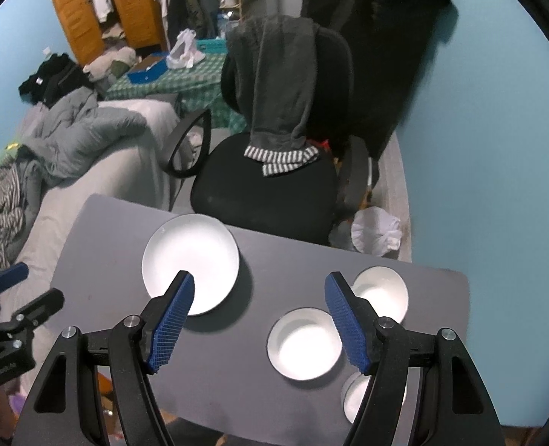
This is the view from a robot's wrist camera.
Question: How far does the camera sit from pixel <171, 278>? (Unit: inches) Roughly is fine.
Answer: 14 inches

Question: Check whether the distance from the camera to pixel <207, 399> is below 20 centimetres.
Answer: no

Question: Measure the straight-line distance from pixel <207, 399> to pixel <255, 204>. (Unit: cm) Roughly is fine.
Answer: 52 centimetres

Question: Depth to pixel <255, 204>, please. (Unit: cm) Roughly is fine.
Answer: 68 centimetres

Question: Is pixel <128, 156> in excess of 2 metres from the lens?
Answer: no

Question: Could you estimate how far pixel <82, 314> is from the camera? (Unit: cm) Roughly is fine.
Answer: 32 centimetres

